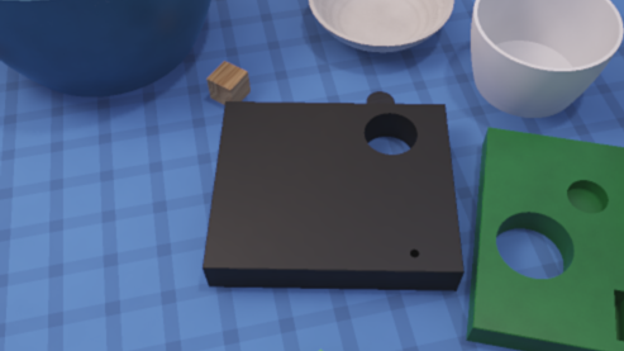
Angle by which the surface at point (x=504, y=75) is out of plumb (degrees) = 8
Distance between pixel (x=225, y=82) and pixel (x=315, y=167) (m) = 0.10
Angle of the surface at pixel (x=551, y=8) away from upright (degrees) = 11
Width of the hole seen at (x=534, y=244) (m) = 0.05
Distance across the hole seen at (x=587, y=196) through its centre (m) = 0.03
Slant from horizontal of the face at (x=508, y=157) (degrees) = 0
